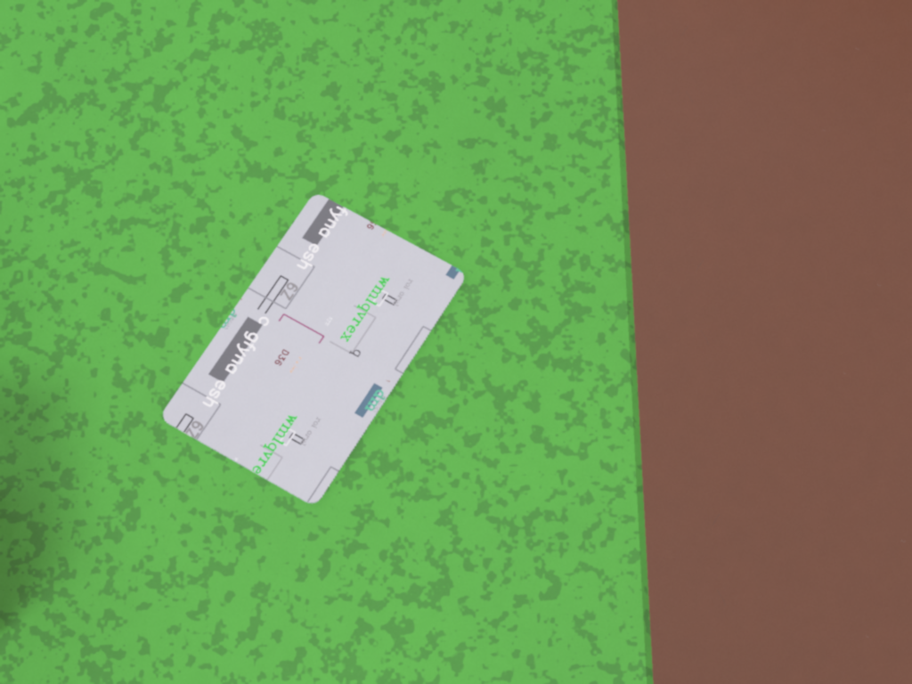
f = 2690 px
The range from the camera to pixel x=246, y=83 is 32.8 in.
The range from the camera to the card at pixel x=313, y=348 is 31.3 in.
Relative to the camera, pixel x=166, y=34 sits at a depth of 33.0 in.
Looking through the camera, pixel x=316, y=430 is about 30.9 in away.
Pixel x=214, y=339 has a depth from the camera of 31.4 in.
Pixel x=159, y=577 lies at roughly 30.2 in from the camera.
